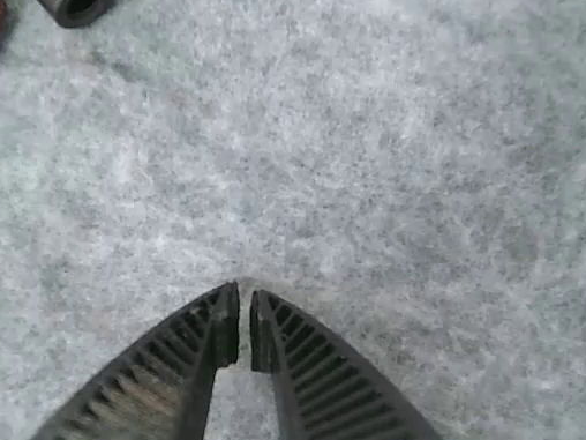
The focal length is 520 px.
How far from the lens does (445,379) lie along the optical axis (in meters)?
0.13

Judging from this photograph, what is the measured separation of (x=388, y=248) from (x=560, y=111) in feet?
0.19

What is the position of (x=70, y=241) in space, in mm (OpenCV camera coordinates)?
(-56, 6, 131)

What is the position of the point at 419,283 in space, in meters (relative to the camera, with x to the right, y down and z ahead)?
(0.033, 0.016, 0.134)

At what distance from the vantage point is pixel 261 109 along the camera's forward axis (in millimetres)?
135

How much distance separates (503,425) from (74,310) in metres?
0.11

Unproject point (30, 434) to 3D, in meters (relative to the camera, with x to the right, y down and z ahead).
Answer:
(-0.064, 0.053, 0.128)

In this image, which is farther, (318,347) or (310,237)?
(310,237)

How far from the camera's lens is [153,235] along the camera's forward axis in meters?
0.13

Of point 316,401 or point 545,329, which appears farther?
point 545,329

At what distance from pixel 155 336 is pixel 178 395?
0.02 meters

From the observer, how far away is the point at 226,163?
0.439 ft

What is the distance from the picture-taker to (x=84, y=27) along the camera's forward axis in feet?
0.44

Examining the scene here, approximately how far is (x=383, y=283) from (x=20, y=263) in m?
0.09

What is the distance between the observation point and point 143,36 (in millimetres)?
135

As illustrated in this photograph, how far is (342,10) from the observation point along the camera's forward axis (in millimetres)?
137

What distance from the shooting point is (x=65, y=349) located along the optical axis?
12.9cm

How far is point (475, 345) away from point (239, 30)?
10.2 centimetres

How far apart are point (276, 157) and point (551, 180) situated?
0.236 ft

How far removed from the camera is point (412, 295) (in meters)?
0.13

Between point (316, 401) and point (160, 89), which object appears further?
point (160, 89)
